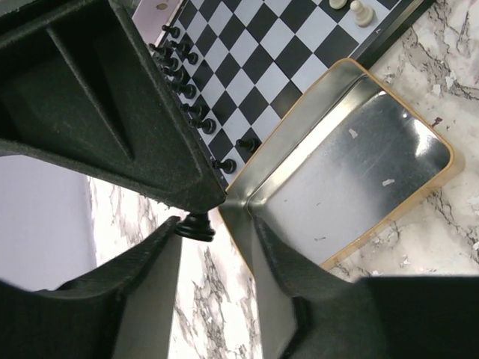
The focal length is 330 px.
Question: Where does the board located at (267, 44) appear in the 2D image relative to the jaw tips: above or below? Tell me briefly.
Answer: In the 2D image, the board located at (267, 44) is above the jaw tips.

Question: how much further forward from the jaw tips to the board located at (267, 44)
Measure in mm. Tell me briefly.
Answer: The board: 252mm.

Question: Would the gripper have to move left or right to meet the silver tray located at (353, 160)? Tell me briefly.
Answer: Going by the photo, right.

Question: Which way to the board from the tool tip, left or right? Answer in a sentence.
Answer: I'm going with right.

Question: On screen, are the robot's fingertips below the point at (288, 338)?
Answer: No.

